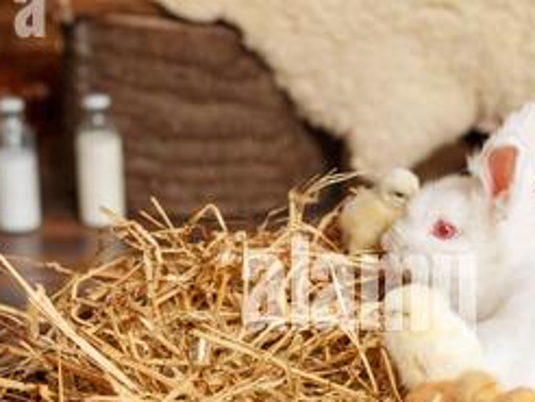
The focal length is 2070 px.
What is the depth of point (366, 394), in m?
1.241
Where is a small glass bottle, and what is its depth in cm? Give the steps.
Location: (16, 170)
Opposite edges: (9, 96), (18, 231)
Span in pixels = √((18 - 9)² + (231 - 96)²) = 135 px
Real span ≈ 14.8 cm
Depth = focal length · real span / span in pixels = 2070 · 14.8 / 135 = 226.9 cm
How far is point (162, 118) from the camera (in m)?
2.221
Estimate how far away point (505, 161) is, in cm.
123.4
